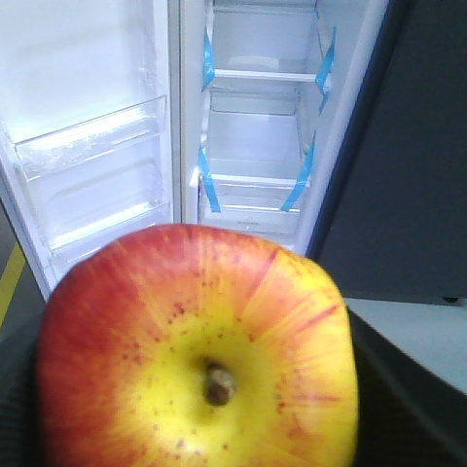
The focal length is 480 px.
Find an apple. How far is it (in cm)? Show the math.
Position in the image: (195, 342)
Endpoints: (38, 345), (351, 345)
Size in pixels = 351 − 38 = 313 px
Physical size ≈ 6.0 cm
Distance = focal length × physical size ÷ size in pixels = 480 × 6.0 ÷ 313 = 9.2 cm
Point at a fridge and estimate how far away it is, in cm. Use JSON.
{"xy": [121, 117], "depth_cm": 88.3}
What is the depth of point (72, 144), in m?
0.833
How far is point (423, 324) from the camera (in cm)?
140.6
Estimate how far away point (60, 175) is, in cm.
92.3
